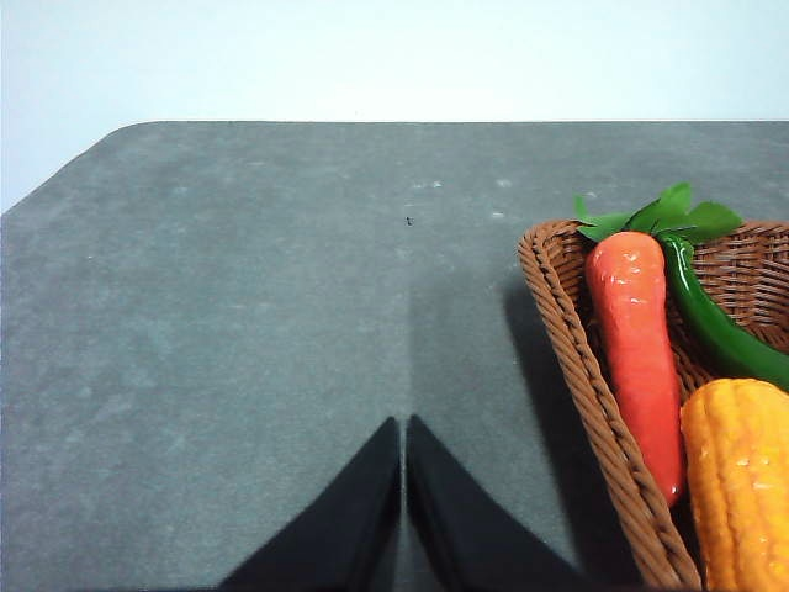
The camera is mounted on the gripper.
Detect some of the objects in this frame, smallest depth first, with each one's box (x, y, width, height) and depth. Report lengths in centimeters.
- yellow corn cob: [682, 379, 107, 213], 20.8 cm
- green chili pepper: [656, 233, 133, 158], 28.4 cm
- red carrot: [586, 232, 98, 274], 28.5 cm
- brown wicker basket: [518, 221, 271, 367], 33.9 cm

